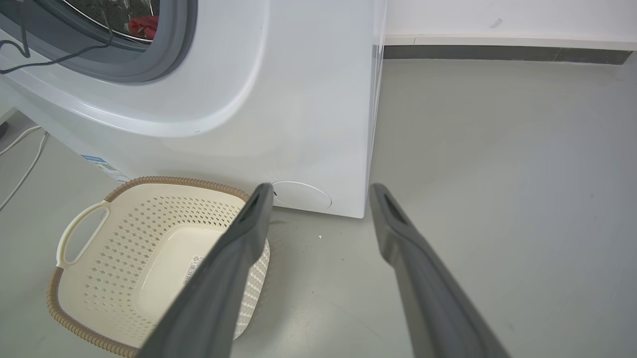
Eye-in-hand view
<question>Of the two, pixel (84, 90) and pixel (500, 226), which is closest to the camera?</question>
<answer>pixel (84, 90)</answer>
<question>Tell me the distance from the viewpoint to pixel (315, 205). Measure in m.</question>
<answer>0.453</answer>
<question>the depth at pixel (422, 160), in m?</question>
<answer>0.554</answer>
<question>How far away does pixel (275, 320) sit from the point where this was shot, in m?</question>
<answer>0.411</answer>
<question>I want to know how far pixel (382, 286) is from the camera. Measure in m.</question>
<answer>0.419</answer>
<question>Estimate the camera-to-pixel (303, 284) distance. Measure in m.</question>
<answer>0.439</answer>
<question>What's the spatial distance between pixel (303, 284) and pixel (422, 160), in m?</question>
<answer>0.372</answer>
